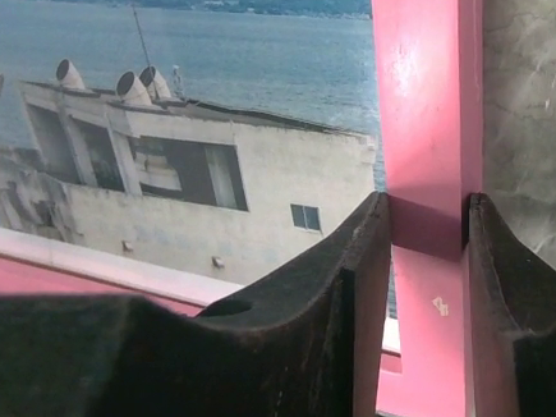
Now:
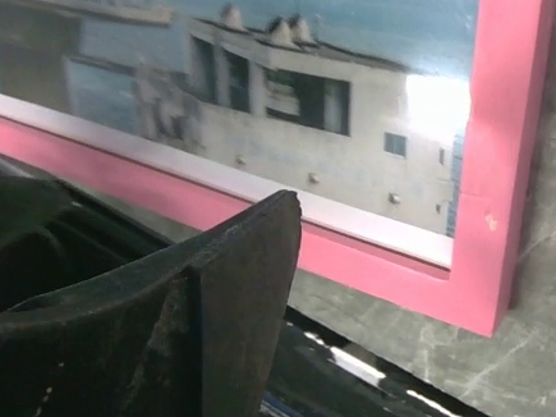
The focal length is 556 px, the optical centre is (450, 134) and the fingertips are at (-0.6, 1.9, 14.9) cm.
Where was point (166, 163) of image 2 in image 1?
[42, 255]
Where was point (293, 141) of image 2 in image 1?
[183, 221]
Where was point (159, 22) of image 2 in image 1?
out of view
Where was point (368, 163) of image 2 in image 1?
[278, 241]
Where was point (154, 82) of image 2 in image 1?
[1, 163]
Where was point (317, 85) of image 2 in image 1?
[195, 152]
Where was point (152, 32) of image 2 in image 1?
out of view
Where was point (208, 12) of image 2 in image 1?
[40, 73]
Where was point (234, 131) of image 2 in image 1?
[111, 213]
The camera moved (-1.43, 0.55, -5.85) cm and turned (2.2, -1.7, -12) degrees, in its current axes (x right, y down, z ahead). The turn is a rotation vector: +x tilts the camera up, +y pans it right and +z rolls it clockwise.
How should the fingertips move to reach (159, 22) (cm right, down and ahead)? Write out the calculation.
Match in image 1: out of view, so can't triangulate
Depth ≈ 25.2 cm
Right of the camera = (x − centre x) × depth / focal length = (159 − 450) × 25.2 / 556 = -13.2 cm
Down from the camera = (y − centre y) × depth / focal length = (22 − 134) × 25.2 / 556 = -5.1 cm
Offset = (right, down, depth) − fingertips = (-13.2, -5.1, 25.2) − (-0.6, 1.9, 14.9) = (-12.6, -7.0, 10.3) cm
If I closed now, would that point be between the fingertips? no
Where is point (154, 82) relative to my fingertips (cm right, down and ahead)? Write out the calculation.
Match in image 1: (1, 163)
Lens distortion: small
Without the rotation = (1, 163) rotated by (-2.2, 1.7, 12) degrees = (29, 93)
Disparity in x = 29 − 154 = -125 px
Pixels from centre = 29 − 450 = -421 px
Depth = (focal length × move right − pixels from centre × move ahead) / disparity = (556 × (-1.43) − (-421) × (-5.85)) / (-125) = (-795.08 − 2462.85) / (-125) = -3257.93 / (-125) = 26.1 cm
Right of the camera ≈ -14.1 cm
Down from the camera ≈ -2.5 cm
Offset = (right, down, depth) − fingertips = (-14.1, -2.5, 26.1) − (-0.6, 1.9, 14.9) = (-13.5, -4.4, 11.2) cm
If I closed now, would that point be between the fingertips? no
